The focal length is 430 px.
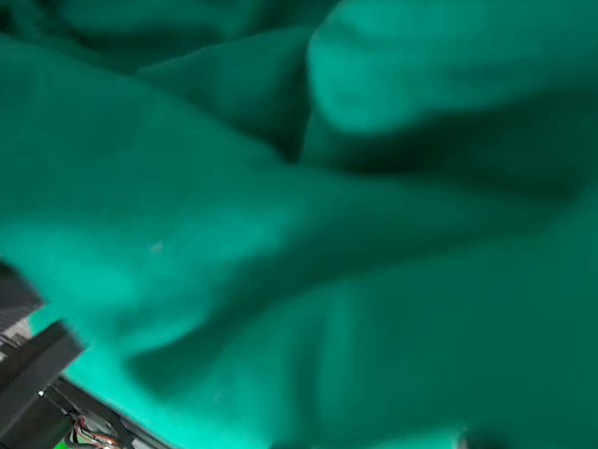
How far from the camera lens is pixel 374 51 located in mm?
65

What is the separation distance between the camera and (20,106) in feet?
0.402

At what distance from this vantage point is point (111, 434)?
0.514 meters

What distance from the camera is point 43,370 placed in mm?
135

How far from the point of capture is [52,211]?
107 millimetres

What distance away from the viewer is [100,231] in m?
0.100

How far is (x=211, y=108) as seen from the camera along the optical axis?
0.348 feet
